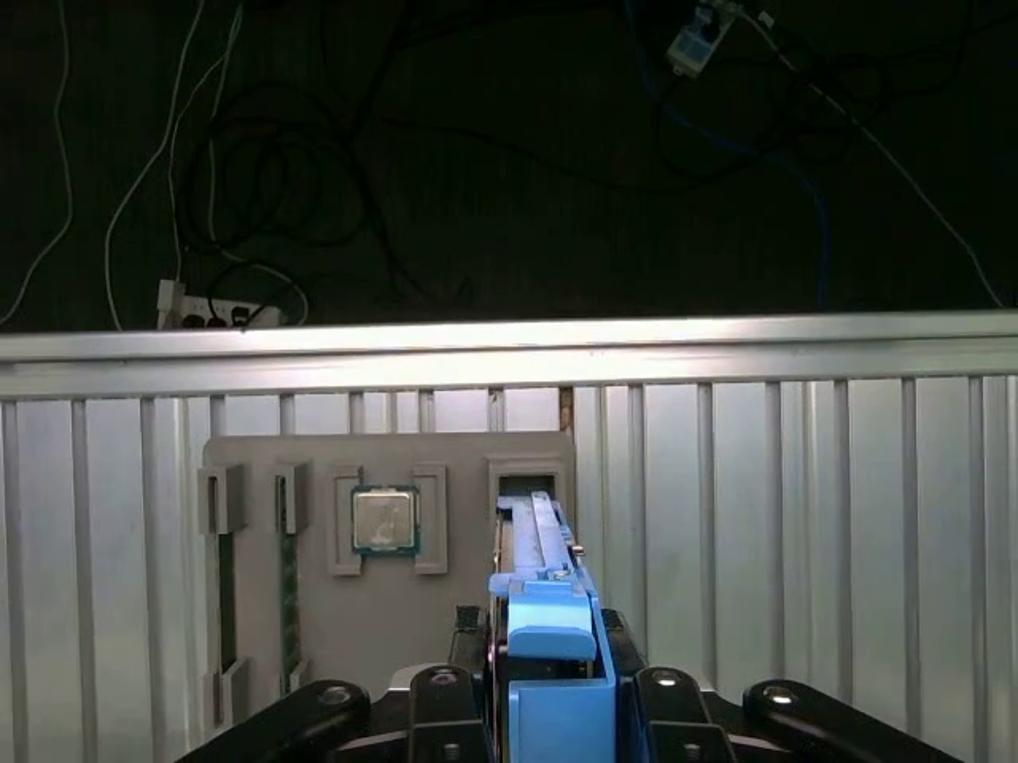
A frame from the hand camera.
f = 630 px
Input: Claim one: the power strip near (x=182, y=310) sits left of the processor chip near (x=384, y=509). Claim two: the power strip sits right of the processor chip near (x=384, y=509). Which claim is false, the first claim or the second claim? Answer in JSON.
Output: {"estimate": "the second claim"}
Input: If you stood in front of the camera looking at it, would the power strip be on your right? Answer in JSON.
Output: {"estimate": "yes"}
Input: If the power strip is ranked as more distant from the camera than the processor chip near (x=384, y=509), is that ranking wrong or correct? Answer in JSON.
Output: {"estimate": "correct"}
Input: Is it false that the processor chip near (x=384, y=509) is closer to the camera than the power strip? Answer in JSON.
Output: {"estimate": "no"}
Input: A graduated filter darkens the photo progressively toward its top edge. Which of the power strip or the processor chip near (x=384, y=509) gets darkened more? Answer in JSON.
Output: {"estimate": "the power strip"}
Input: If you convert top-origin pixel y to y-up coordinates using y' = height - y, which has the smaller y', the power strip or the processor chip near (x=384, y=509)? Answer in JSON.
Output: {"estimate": "the processor chip"}
